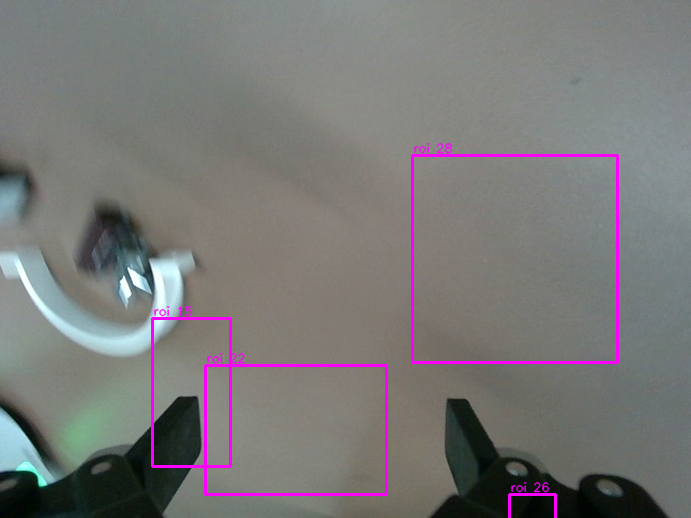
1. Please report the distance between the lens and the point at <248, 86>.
Depth: 28.7 centimeters.
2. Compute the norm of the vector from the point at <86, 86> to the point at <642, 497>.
I get 39.6 centimeters.
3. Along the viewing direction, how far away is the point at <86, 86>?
31.7 centimeters from the camera.
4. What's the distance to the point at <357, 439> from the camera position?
That's 39.4 centimeters.
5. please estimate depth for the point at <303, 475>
It's about 43.3 centimeters away.
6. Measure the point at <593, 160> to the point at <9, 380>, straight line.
I'd say 62.9 centimeters.
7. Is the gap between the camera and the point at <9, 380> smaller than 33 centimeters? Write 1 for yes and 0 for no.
0
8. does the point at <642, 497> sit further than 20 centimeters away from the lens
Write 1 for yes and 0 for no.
0
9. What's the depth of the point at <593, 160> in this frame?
Roughly 25.4 centimeters.
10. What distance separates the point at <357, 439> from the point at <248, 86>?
I get 31.8 centimeters.
